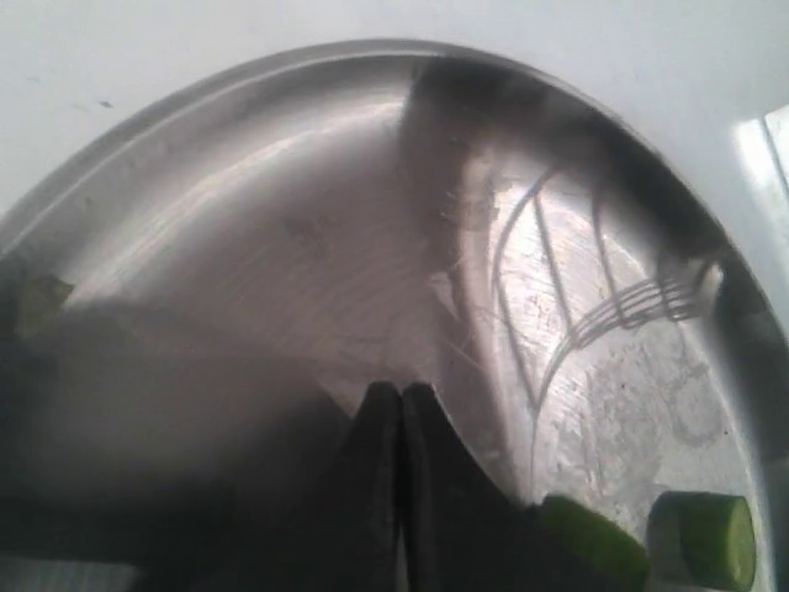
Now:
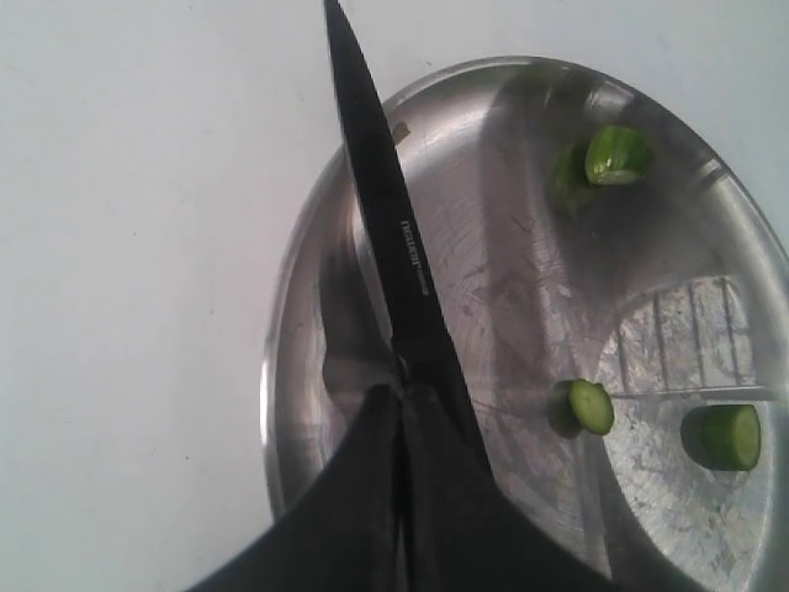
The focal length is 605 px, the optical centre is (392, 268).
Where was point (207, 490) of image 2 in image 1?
out of view
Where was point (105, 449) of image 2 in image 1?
out of view
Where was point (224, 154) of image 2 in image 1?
out of view
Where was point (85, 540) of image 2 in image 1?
out of view
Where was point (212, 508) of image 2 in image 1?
out of view
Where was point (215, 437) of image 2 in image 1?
out of view
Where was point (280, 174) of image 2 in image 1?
out of view
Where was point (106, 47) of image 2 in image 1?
out of view
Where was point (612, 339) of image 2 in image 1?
[547, 491]
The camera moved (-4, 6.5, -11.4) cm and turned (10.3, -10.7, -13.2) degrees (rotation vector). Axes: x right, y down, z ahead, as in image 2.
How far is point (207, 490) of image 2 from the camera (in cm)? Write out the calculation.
Match in image 1: out of view, so can't triangulate
Estimated depth ≈ 16.6 cm
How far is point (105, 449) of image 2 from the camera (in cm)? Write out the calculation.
Match in image 1: out of view, so can't triangulate
Estimated depth ≈ 15.6 cm
